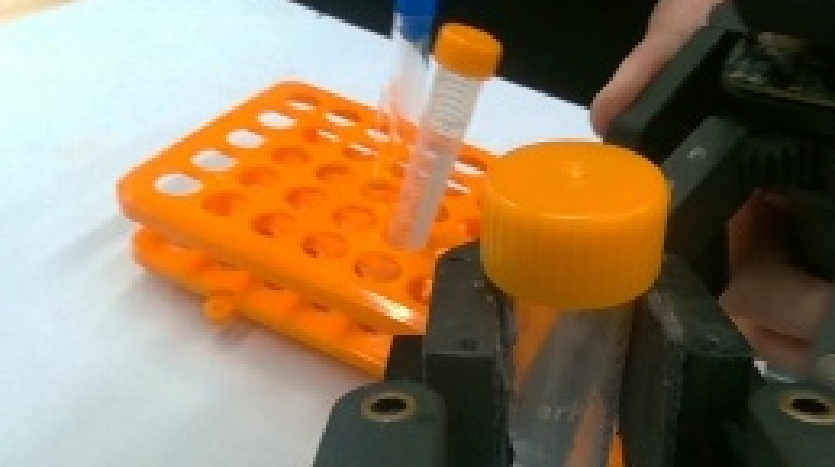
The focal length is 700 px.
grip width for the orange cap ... 0.9 inches
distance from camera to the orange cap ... 3.3 inches
